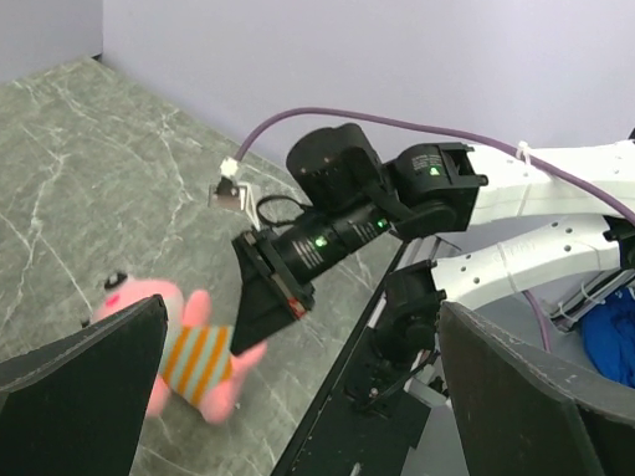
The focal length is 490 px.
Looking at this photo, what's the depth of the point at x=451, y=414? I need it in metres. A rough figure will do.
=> 0.64 m
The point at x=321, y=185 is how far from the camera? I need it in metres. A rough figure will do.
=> 0.42 m
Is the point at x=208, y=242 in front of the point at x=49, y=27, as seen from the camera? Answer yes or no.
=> yes
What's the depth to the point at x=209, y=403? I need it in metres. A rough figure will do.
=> 0.47 m
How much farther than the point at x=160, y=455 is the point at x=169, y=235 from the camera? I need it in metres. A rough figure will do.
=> 0.21 m
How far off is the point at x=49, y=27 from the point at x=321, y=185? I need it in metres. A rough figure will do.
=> 0.70 m
